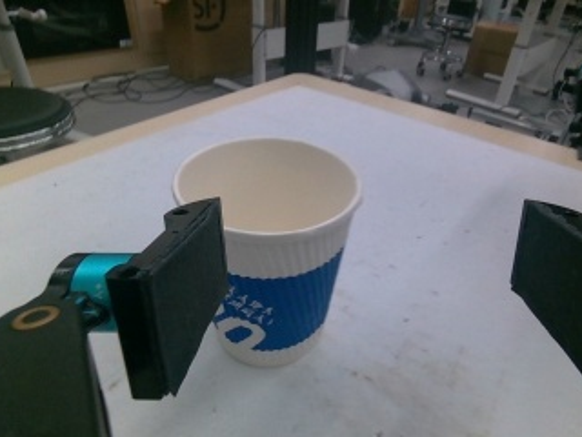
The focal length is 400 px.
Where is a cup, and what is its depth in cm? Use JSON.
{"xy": [268, 248], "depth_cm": 13.7}
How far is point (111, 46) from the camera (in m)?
2.30
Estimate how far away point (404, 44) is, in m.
3.93
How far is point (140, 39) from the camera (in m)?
2.38
